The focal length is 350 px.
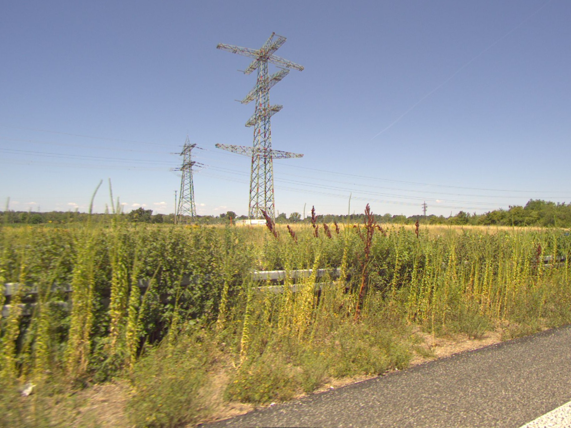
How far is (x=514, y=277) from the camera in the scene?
608 centimetres

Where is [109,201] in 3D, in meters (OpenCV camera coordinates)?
(-1.68, -0.11, 3.35)

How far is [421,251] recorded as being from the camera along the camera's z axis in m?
5.46

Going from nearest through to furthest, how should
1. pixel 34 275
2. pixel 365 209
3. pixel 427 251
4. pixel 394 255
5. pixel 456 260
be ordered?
pixel 34 275 < pixel 365 209 < pixel 394 255 < pixel 427 251 < pixel 456 260

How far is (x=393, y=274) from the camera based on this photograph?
5267 mm

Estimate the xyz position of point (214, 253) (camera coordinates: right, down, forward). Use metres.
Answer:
(-0.86, 0.46, 4.26)

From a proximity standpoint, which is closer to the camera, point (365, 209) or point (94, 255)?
point (94, 255)

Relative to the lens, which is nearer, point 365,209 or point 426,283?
point 365,209

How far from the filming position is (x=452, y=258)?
6.10 metres

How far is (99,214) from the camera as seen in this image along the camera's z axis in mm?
3425

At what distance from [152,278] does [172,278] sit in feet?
0.73

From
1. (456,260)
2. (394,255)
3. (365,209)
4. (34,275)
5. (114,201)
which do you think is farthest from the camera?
(456,260)

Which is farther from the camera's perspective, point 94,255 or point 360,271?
point 360,271

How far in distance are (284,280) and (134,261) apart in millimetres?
1816

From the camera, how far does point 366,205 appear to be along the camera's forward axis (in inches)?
191

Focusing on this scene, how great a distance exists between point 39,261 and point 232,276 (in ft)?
6.58

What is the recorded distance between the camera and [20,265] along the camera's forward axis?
3468 mm

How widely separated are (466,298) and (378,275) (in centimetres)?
147

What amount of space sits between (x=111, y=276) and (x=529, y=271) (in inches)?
283

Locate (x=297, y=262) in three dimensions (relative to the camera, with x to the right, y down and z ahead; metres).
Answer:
(0.17, 0.65, 4.91)

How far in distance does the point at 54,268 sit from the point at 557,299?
6970 millimetres

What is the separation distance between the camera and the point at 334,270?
202 inches

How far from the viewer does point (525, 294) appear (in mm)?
5877
